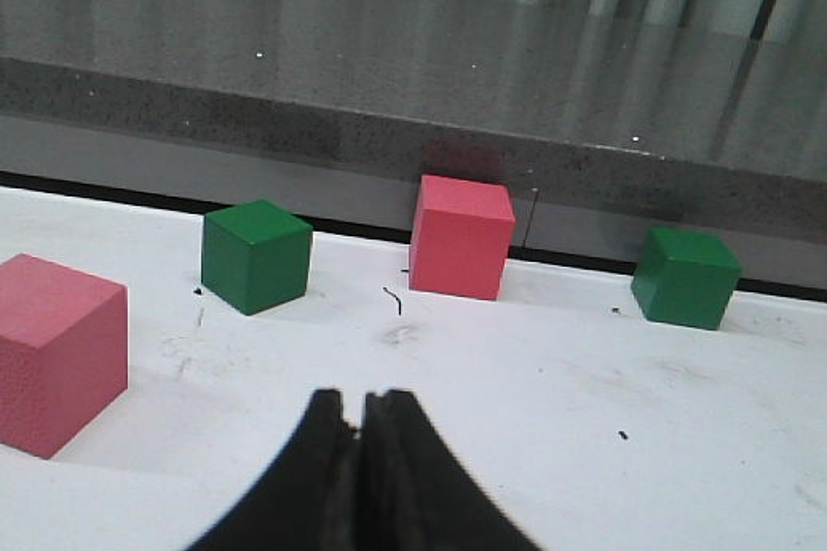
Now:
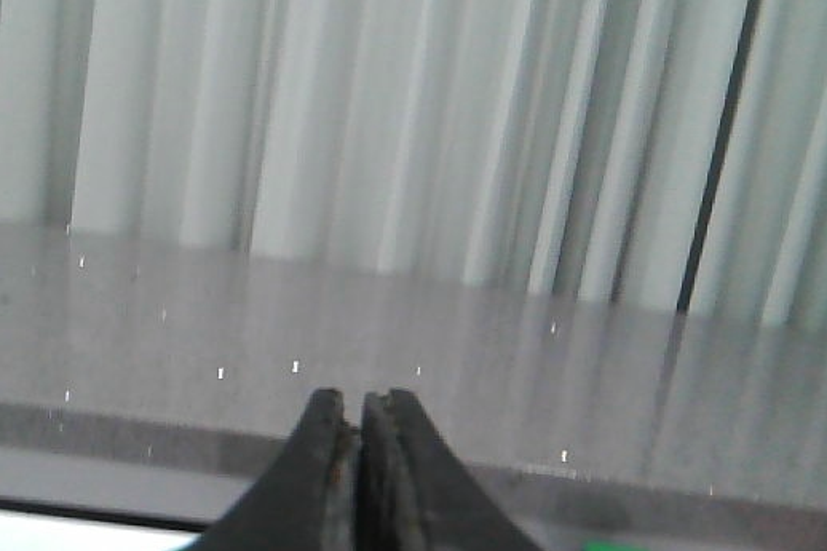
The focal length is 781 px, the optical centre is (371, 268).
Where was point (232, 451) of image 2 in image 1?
[275, 127]
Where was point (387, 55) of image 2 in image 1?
out of view
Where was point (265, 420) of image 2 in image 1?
[310, 94]
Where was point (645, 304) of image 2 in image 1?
[717, 28]
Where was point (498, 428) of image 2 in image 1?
[562, 115]
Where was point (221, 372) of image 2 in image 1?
[259, 54]
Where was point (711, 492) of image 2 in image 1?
[793, 174]
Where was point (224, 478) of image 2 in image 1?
[267, 156]
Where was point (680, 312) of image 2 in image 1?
[755, 37]
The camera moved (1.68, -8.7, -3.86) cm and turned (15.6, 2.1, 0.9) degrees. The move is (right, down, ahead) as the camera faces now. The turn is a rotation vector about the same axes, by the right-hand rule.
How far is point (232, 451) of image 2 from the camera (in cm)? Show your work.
Same point in image 1: (275, 127)
Lens distortion: small
Corrected for the turn = (275, 127) rotated by (-15.6, -2.1, -0.9) degrees = (246, 343)
Parallax in y = 343 − 451 = -108 px
Pixels from centre = 343 − 268 = 75 px
Depth = (focal length × move down − pixels from centre × move ahead) / parallax = (781 × (-8.7) − 75 × (-3.86)) / (-108) = (-6794.7 − (-289.5)) / (-108) = -6505.2 / (-108) = 60.2 cm
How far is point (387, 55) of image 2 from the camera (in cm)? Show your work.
Same point in image 1: out of view, so can't triangulate
Depth by eye ≈ 117.1 cm
